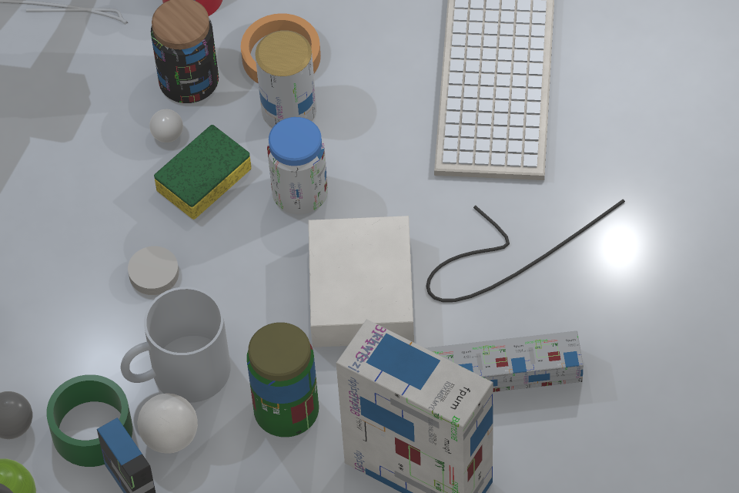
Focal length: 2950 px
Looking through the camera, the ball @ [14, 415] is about 327 centimetres away.
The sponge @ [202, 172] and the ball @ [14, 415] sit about 39 centimetres from each other.
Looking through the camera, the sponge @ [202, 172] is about 345 centimetres away.
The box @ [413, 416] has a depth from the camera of 309 centimetres.
